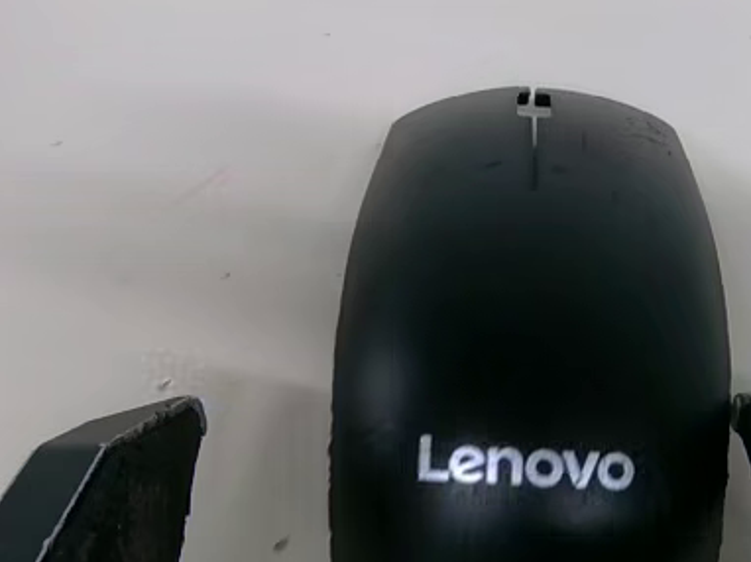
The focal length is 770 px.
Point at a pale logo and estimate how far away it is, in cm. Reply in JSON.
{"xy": [468, 466], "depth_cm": 9.1}
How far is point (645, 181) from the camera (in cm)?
12.1
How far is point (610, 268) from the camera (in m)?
0.103
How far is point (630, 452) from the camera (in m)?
0.091
